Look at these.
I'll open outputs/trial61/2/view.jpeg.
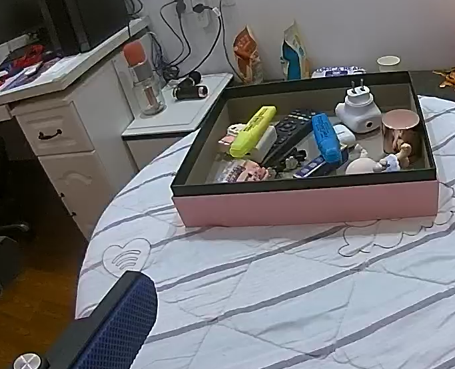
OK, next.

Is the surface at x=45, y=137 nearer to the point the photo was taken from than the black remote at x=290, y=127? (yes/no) no
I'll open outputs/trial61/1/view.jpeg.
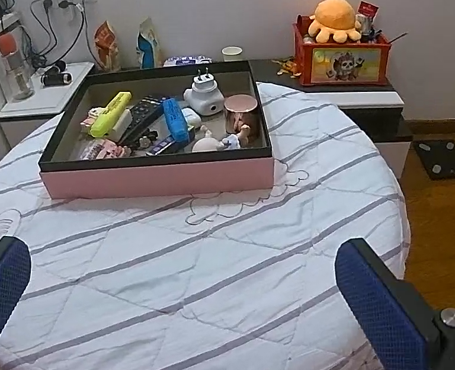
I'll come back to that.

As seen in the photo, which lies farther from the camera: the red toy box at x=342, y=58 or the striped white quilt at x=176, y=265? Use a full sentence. For the red toy box at x=342, y=58 versus the striped white quilt at x=176, y=265, the deeper object is the red toy box.
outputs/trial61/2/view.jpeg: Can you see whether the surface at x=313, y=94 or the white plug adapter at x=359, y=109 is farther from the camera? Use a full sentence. Of the surface at x=313, y=94 and the white plug adapter at x=359, y=109, the one sitting further away is the surface at x=313, y=94.
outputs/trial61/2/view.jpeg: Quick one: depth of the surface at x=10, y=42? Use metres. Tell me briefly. The surface at x=10, y=42 appears at a camera distance of 1.764m.
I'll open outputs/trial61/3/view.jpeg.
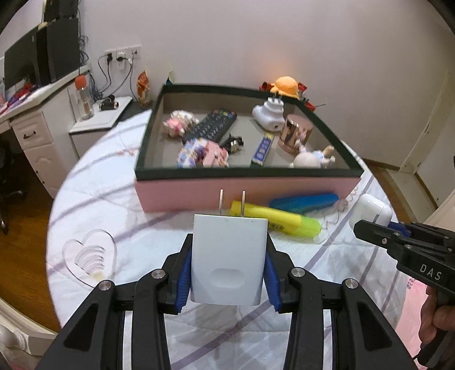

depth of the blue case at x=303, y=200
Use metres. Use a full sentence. The z-distance from the camera to the blue case at x=303, y=200 is 0.202m.
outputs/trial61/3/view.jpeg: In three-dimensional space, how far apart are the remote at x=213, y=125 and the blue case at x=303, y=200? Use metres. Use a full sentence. A string stretched from the remote at x=213, y=125 to the blue case at x=303, y=200 would measure 0.175m.
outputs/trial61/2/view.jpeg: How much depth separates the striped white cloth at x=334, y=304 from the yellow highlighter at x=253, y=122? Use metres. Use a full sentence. The distance from the camera to the yellow highlighter at x=253, y=122 exceeds that to the striped white cloth at x=334, y=304 by 0.175m.
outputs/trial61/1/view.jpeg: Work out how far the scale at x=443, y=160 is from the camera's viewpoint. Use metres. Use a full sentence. From where the picture was taken, the scale at x=443, y=160 is about 1.485m away.
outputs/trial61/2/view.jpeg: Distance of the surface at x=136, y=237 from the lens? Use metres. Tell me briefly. The surface at x=136, y=237 appears at a camera distance of 0.491m.
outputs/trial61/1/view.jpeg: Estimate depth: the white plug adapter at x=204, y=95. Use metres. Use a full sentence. Along the camera's viewing axis, the white plug adapter at x=204, y=95 is 0.530m out.
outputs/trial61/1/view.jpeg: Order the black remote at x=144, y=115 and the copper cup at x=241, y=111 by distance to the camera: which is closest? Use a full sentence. Looking at the black remote at x=144, y=115 and the copper cup at x=241, y=111, the camera sits closer to the copper cup.
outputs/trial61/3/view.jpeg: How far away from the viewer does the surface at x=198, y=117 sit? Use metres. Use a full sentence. The estimated depth of the surface at x=198, y=117 from the camera is 0.324m.
